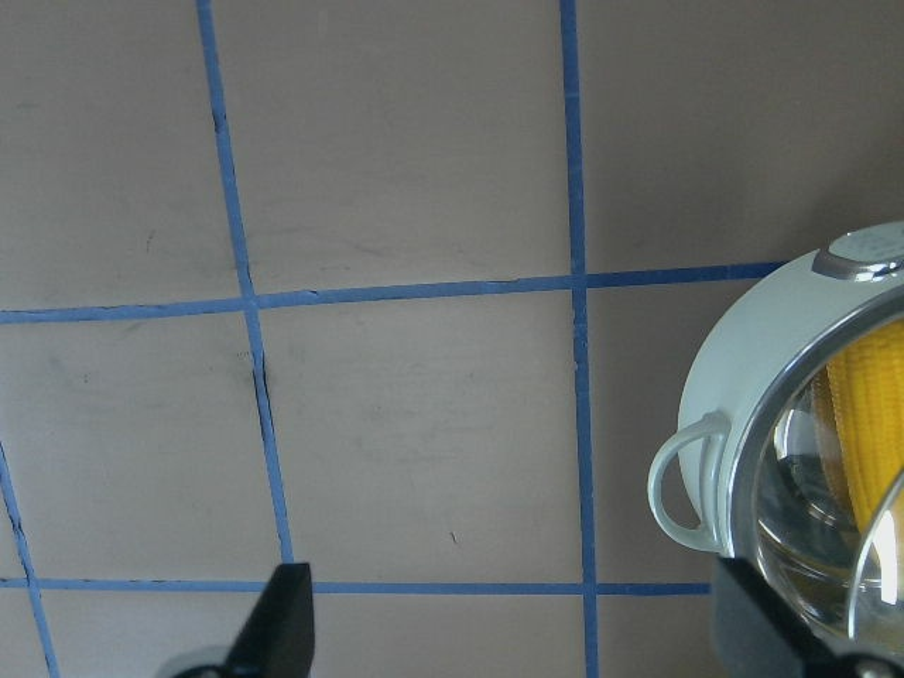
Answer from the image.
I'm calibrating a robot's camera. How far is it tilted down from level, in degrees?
74 degrees
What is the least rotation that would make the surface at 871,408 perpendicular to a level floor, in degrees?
61 degrees
